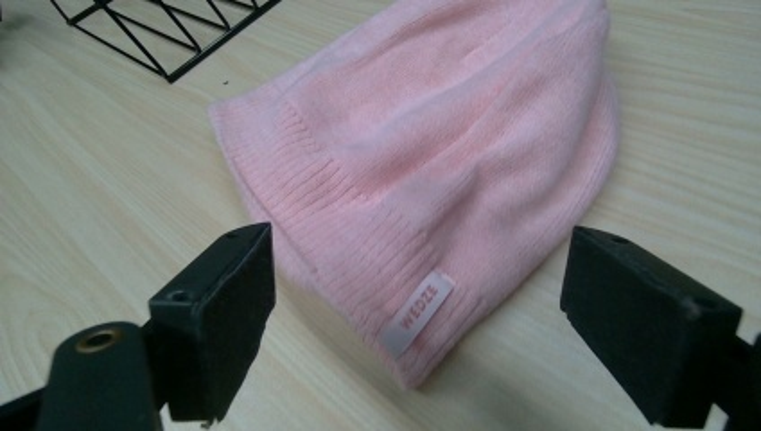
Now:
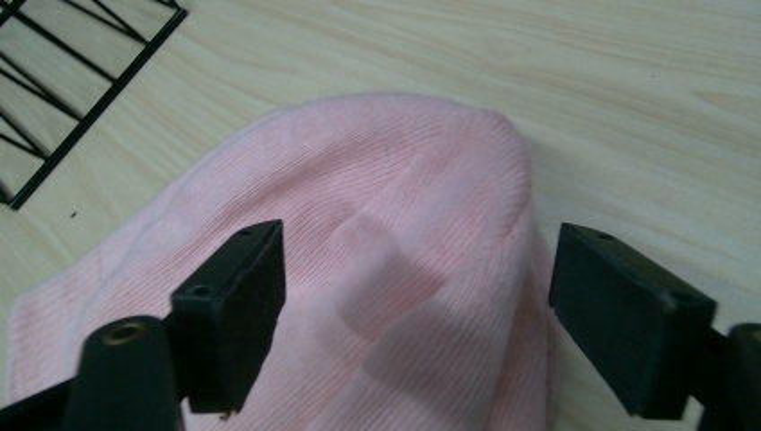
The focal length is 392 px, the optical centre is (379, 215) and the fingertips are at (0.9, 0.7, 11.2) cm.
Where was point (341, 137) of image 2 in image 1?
out of view
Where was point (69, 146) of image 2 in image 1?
[218, 45]
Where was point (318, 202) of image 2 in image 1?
[460, 36]
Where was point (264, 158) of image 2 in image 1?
[428, 4]
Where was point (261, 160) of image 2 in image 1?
[429, 2]
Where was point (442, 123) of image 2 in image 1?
out of view
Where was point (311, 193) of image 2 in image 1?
[454, 30]
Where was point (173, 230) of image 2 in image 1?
[353, 49]
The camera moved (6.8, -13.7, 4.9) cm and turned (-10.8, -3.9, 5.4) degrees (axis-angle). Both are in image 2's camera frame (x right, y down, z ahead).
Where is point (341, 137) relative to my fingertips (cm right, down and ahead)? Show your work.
Match in image 1: out of view, so can't triangulate
Depth by eye ≈ 13.4 cm
Right of the camera = (x - centre x) · depth / focal length = (341 - 379) · 13.4 / 392 = -1.3 cm
Down from the camera = (y - centre y) · depth / focal length = (137 - 215) · 13.4 / 392 = -2.7 cm
From the fingertips = (right, down, depth) - fingertips = (-1.3, -2.7, 13.4) - (0.9, 0.7, 11.2) = (-2.2, -3.4, 2.2) cm
If I closed now, would that point be between the fingertips? no
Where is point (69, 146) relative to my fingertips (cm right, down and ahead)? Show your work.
Match in image 1: (218, 45)
Lens distortion: small
Corrected for the turn = (218, 45) rotated by (10.8, 3.9, -5.4) degrees = (214, -28)
Parallax in y = -28 - 146 = -174 px
Pixels from centre = -28 - 215 = -243 px
Depth = (focal length · move down - pixels from centre · move ahead) / parallax = (392 · (-13.7) - (-243) · 4.9) / (-174) = (-5370.4 - (-1190.7)) / (-174) = -4179.7 / (-174) = 24.0 cm
Right of the camera ≈ -19.3 cm
Down from the camera ≈ -4.3 cm
From the fingertips = (right, down, depth) - fingertips = (-19.3, -4.3, 24.0) - (0.9, 0.7, 11.2) = (-20.2, -5.0, 12.8) cm
If I closed now, would that point be between the fingertips? no
